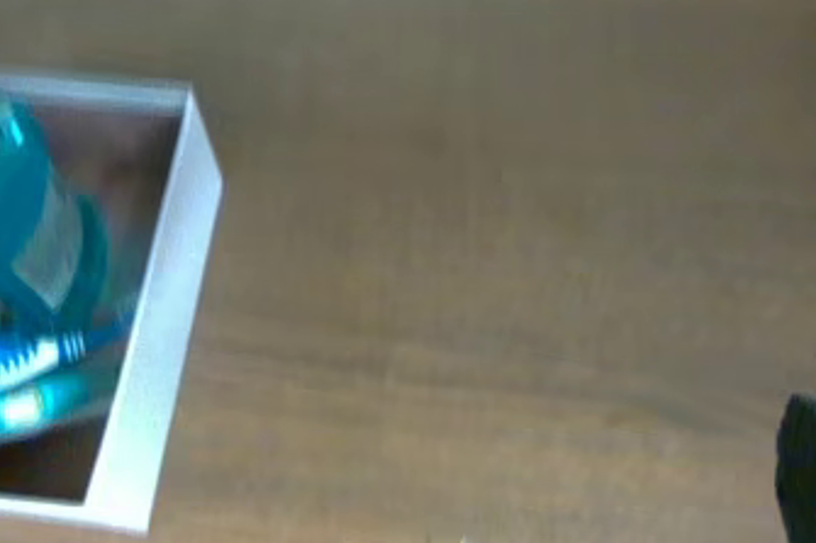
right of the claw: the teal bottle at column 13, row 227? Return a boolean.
false
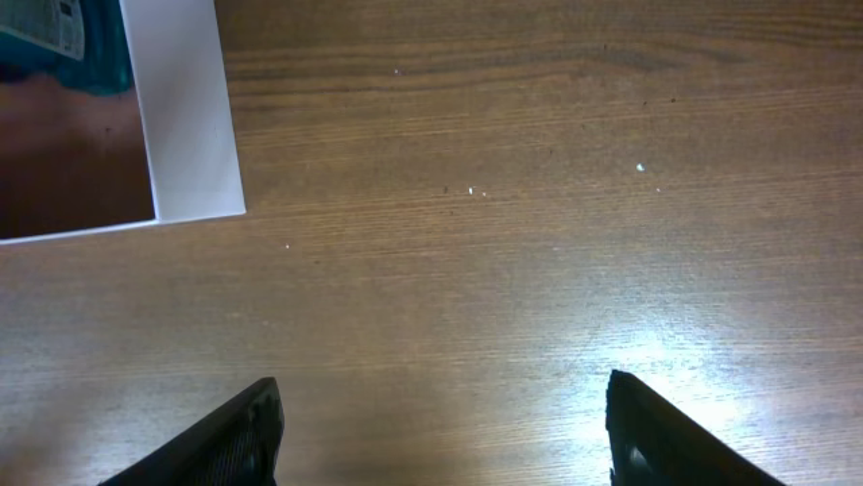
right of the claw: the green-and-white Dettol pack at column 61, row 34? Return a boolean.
false
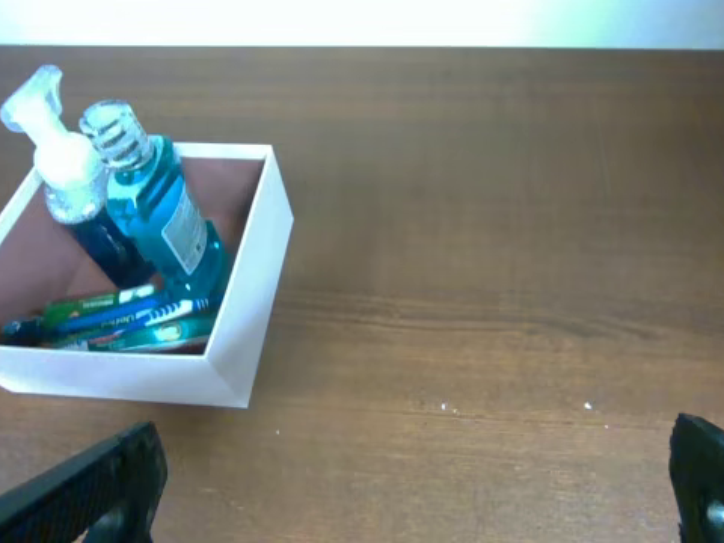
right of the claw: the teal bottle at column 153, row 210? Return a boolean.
false
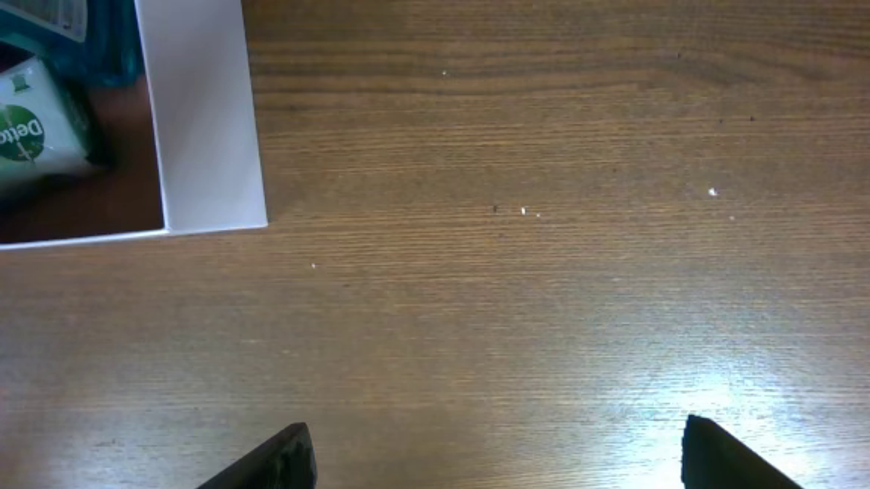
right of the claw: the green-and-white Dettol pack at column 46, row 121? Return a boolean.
false
